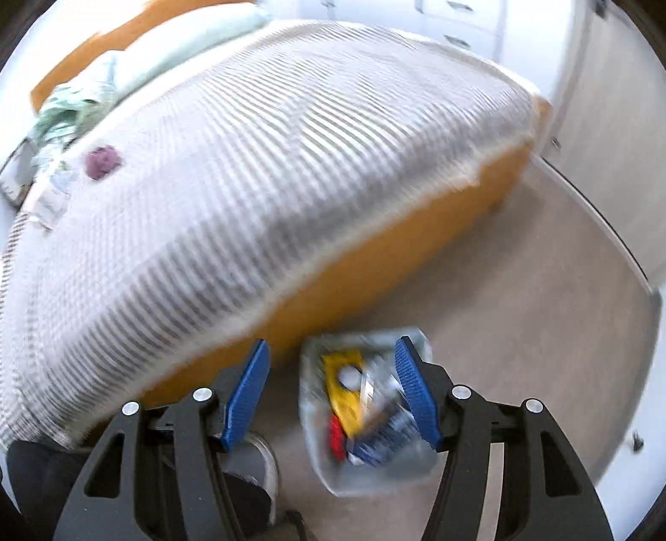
Input: For the spot at 294,141 and the spot at 521,115, which is farther from the camera?
Output: The spot at 521,115
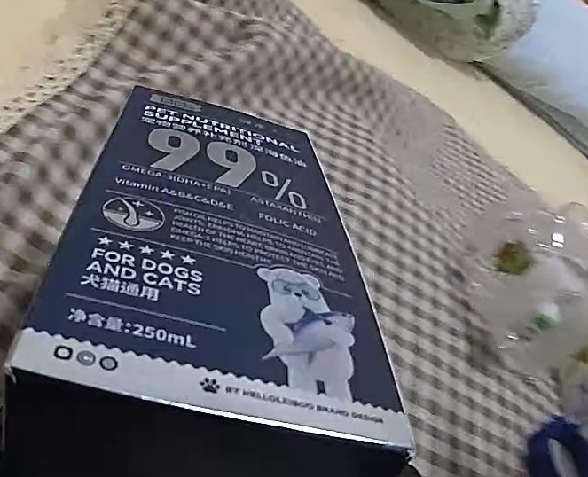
Input: For the spot at 501,378 and the spot at 484,470, which is farther from the camera?
Output: The spot at 501,378
